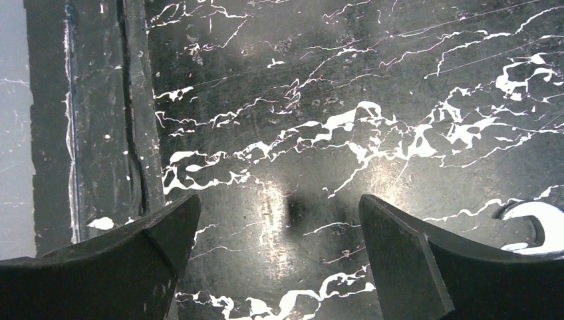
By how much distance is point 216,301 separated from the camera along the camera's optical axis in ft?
0.858

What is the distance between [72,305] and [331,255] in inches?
8.23

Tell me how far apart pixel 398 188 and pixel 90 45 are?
0.361 meters

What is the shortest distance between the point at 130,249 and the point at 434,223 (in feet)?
0.737

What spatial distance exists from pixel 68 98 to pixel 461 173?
40.0 cm

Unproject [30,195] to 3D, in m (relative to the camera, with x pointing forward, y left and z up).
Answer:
(0.313, 0.277, -0.035)

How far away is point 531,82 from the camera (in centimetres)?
22.8

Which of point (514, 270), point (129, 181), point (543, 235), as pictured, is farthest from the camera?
point (129, 181)

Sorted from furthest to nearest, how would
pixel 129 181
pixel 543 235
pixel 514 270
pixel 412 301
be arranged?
1. pixel 129 181
2. pixel 543 235
3. pixel 412 301
4. pixel 514 270

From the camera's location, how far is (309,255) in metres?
0.249

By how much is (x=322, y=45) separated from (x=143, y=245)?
236mm

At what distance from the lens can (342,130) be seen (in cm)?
25.5

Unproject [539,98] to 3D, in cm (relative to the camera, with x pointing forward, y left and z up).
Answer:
(22.6, -20.3, 5.1)

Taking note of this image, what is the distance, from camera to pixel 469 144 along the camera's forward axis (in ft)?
0.763

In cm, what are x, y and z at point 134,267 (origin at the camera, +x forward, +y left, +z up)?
(8.5, 4.4, -3.1)

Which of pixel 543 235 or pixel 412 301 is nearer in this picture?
pixel 412 301

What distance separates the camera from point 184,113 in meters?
0.289

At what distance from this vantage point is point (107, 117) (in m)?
0.311

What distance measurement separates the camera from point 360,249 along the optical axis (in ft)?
0.790

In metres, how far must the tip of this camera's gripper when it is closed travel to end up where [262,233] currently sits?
0.120

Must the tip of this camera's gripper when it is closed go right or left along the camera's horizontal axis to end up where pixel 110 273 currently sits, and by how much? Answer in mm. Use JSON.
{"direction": "left", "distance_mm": 42}

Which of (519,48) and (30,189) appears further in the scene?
(30,189)

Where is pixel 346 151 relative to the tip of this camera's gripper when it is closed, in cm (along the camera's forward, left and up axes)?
(10.3, -5.8, 2.9)

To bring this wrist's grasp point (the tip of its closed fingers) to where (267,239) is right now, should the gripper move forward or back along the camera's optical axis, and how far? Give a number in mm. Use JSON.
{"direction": "forward", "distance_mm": 109}

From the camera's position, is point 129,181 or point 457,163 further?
point 129,181

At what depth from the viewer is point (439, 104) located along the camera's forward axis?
24.1 cm

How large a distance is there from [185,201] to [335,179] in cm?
15.0
